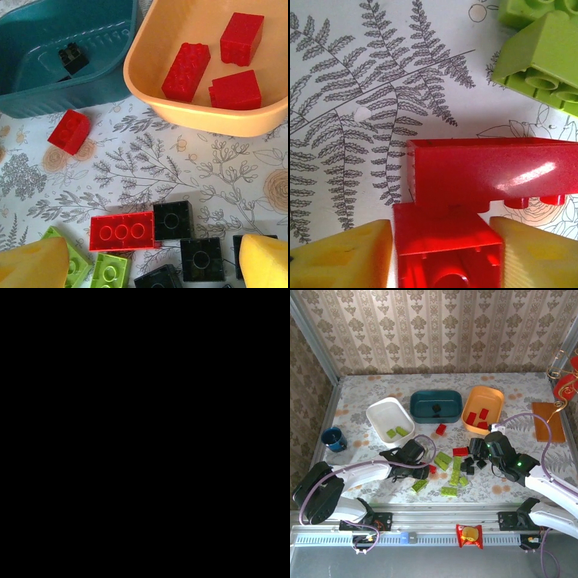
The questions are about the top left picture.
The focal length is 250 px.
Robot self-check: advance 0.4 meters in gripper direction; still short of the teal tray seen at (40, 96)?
nope

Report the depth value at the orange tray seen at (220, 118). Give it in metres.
0.200

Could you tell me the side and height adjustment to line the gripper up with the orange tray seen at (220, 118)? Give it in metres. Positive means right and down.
(0.055, -0.012)

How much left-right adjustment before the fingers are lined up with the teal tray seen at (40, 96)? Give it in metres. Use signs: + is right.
-0.128

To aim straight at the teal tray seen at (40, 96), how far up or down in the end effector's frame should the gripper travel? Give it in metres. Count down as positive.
-0.010

